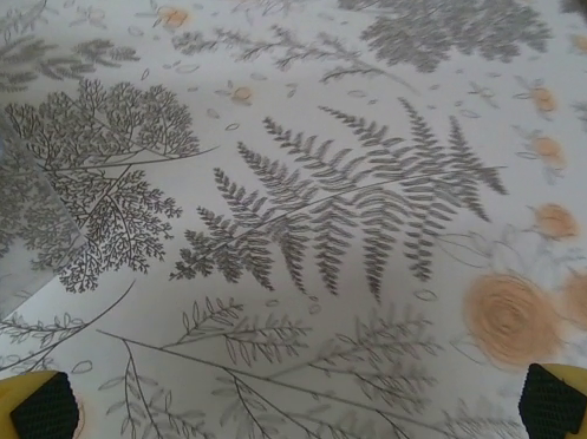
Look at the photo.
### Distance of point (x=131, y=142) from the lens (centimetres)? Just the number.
20.9

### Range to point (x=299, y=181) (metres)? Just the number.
0.209

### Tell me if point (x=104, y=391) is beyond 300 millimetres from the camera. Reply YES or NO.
NO

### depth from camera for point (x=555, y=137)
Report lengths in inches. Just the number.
9.4

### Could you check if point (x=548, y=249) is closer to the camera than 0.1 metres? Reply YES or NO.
NO

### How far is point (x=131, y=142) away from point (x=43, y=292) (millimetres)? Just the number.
75

